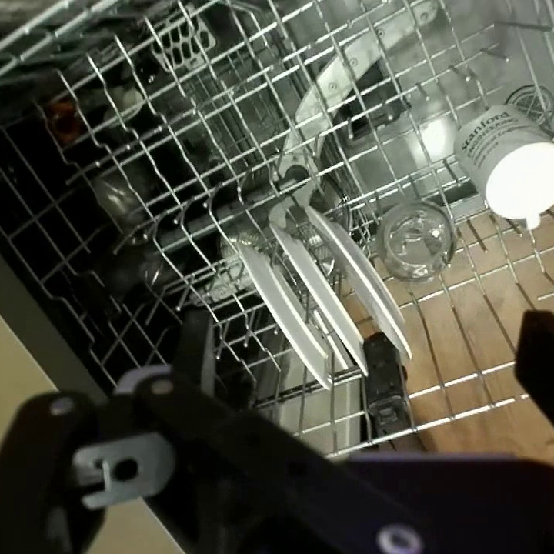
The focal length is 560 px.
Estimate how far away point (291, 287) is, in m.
0.623
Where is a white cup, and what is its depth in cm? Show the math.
Position in the image: (525, 173)
Edge pixels: (468, 122), (553, 204)
Apparent size = sqrt((553 - 468)^2 + (204 - 122)^2) = 118 px
Real size ≈ 12.0 cm
Depth = focal length * real size / apparent size = 560 * 12.0 / 118 = 56.9 cm
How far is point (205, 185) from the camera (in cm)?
69.2
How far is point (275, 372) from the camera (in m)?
0.801
